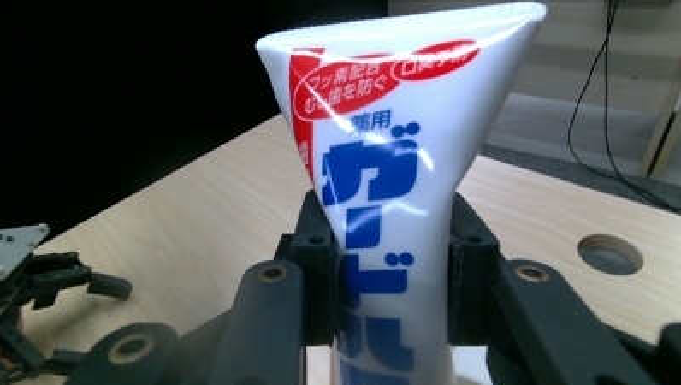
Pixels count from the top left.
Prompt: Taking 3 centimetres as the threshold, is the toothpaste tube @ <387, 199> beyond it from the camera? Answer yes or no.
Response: yes

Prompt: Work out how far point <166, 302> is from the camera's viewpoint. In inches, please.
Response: 15 inches

